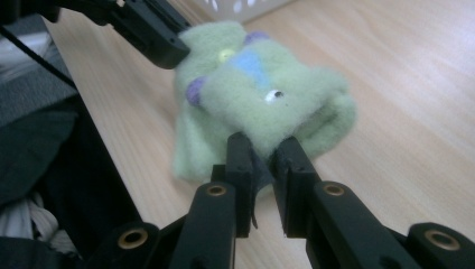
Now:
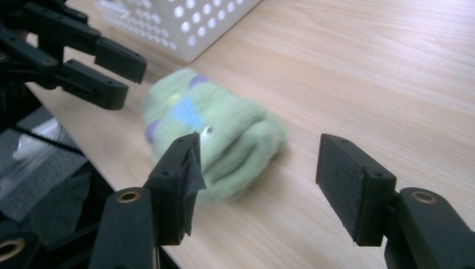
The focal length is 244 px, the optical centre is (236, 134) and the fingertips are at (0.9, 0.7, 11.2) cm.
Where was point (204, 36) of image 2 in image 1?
[252, 6]
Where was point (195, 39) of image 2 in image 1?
[242, 7]
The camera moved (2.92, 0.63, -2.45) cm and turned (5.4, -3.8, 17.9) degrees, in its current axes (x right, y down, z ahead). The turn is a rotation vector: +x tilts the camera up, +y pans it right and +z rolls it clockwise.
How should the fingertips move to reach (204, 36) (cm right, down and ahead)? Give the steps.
Same point in image 1: (252, 6)
Lens distortion: small
Without the rotation = (252, 6) rotated by (-5.4, 3.8, -17.9) degrees = (232, 32)
Shift in x = 232 - 204 = 28 px
Pixels from centre = 232 - 236 = -4 px
Depth = (focal length · move right - pixels from centre · move ahead) / shift = (244 · 2.92 - (-4) · (-2.45)) / 28 = (712.48 - 9.8) / 28 = 702.68 / 28 = 25.1 cm
Right of the camera = (x - centre x) · depth / focal length = (204 - 236) · 25.1 / 244 = -3.3 cm
Down from the camera = (y - centre y) · depth / focal length = (36 - 134) · 25.1 / 244 = -10.1 cm
From the fingertips = (right, down, depth) - fingertips = (-3.3, -10.1, 25.1) - (0.9, 0.7, 11.2) = (-4.2, -10.8, 13.9) cm
If I closed now, would that point be between the fingertips? no
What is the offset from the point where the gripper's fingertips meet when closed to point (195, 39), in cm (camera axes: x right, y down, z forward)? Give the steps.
Same point in image 1: (242, 7)
Lens distortion: small
Without the rotation = (242, 7) rotated by (-5.4, 3.8, -17.9) degrees = (223, 36)
Shift in x = 223 - 195 = 28 px
Pixels from centre = 223 - 236 = -13 px
Depth = (focal length · move right - pixels from centre · move ahead) / shift = (244 · 2.92 - (-13) · (-2.45)) / 28 = (712.48 - 31.85) / 28 = 680.63 / 28 = 24.3 cm
Right of the camera = (x - centre x) · depth / focal length = (195 - 236) · 24.3 / 244 = -4.1 cm
Down from the camera = (y - centre y) · depth / focal length = (39 - 134) · 24.3 / 244 = -9.5 cm
From the fingertips = (right, down, depth) - fingertips = (-4.1, -9.5, 24.3) - (0.9, 0.7, 11.2) = (-5.0, -10.2, 13.1) cm
If I closed now, would that point be between the fingertips? no
